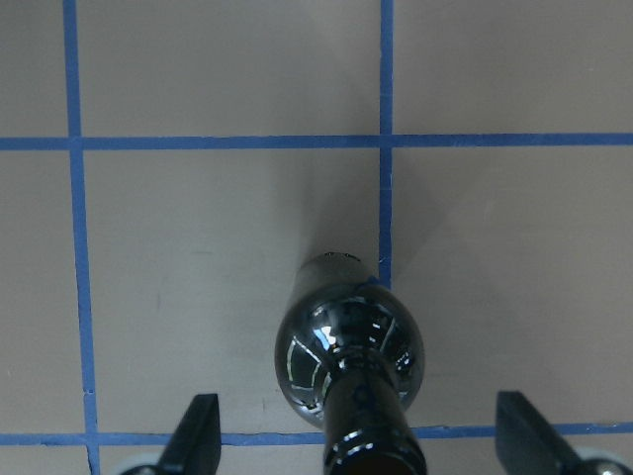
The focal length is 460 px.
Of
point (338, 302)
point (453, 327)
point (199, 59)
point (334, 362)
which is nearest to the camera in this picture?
point (334, 362)

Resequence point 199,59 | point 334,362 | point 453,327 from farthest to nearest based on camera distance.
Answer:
1. point 453,327
2. point 199,59
3. point 334,362

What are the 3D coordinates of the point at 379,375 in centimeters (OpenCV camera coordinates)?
(2.3, 5.4, 17.7)

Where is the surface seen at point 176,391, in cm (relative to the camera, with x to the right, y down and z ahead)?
(-11.8, 12.7, 37.5)

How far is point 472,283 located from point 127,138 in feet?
0.973

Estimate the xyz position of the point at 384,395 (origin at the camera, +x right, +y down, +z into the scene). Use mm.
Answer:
(22, 55, 159)

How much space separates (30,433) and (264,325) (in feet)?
0.704

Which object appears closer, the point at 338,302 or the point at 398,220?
the point at 338,302

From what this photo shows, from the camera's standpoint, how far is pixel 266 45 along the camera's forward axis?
349 mm

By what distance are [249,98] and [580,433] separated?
39.0 centimetres

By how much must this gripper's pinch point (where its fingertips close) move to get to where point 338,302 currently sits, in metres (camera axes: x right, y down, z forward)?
(-0.004, -0.028, 0.052)

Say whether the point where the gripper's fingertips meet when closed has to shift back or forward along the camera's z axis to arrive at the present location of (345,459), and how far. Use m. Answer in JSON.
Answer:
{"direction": "back", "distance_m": 0.030}

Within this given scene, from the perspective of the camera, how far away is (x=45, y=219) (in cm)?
35.8

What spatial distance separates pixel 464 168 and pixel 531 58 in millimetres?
99

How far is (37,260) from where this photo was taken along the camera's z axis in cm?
36.1

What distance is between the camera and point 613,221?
1.213 feet

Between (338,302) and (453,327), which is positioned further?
(453,327)

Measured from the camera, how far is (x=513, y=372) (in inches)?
14.98

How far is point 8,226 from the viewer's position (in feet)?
1.174

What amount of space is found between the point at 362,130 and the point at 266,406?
0.237 meters

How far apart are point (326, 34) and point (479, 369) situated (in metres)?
0.295

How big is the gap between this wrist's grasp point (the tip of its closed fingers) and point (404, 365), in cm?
5.6

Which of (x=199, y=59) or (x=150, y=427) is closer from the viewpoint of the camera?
(x=199, y=59)

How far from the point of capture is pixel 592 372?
0.382 meters

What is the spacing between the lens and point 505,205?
366 mm

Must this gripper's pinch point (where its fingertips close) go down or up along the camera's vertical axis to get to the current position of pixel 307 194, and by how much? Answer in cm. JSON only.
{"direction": "up", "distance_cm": 9.2}

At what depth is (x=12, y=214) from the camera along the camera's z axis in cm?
35.7
